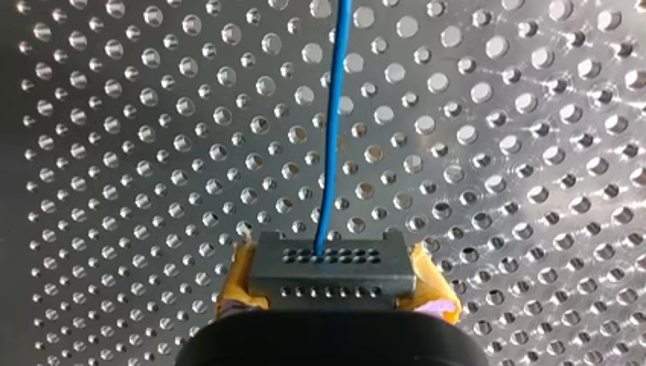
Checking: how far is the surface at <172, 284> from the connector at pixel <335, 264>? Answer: about 19cm
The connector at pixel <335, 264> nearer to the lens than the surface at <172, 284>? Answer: yes
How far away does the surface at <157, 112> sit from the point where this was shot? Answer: about 24cm
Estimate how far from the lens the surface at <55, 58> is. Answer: about 24cm
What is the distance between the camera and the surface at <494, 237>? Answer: about 23cm
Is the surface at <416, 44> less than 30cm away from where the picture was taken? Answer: yes
